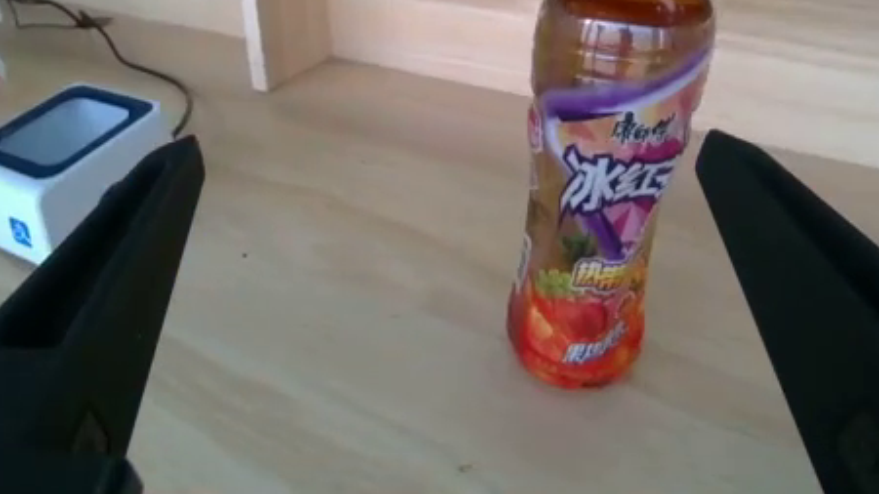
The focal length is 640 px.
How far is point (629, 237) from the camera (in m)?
0.26
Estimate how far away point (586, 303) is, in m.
0.28
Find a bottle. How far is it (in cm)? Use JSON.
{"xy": [626, 24], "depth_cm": 21.4}
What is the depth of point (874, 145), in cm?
44.2
